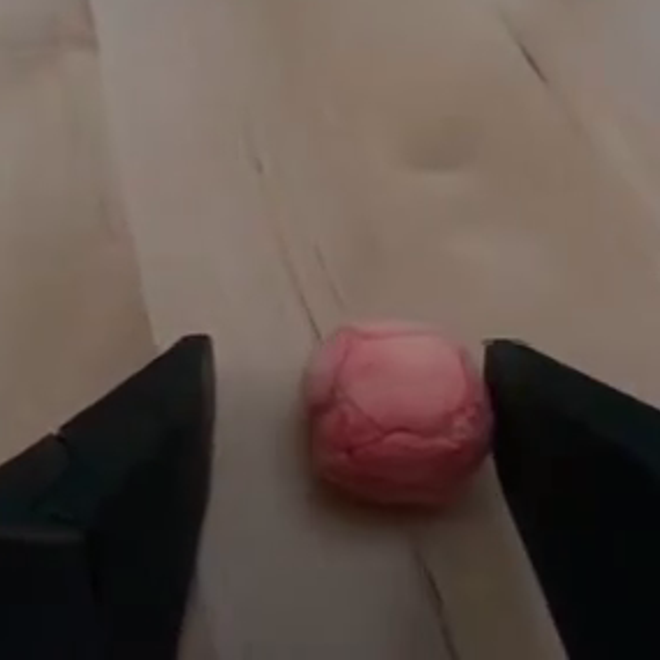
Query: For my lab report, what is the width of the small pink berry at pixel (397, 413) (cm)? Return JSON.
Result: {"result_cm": 2.5}
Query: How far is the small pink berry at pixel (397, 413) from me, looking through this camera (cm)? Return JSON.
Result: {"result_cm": 9.9}
